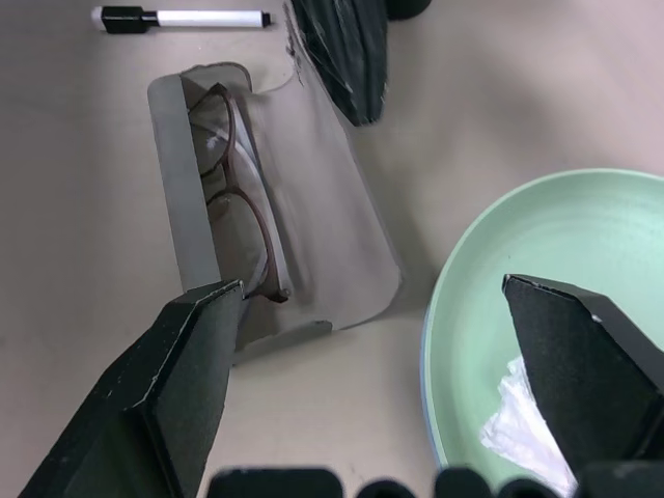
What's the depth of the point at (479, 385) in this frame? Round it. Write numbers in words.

Fifteen centimetres

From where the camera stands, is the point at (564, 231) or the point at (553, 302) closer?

The point at (553, 302)

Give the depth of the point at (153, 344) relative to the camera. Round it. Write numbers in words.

Seven centimetres

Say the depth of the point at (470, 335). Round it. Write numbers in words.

Sixteen centimetres

